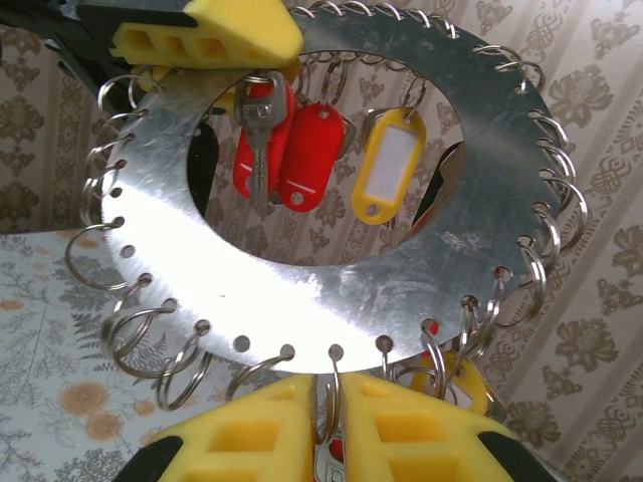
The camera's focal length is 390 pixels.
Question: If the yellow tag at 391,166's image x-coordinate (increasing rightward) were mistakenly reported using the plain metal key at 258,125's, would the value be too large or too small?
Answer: too small

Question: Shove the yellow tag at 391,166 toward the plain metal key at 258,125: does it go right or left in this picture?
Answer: left

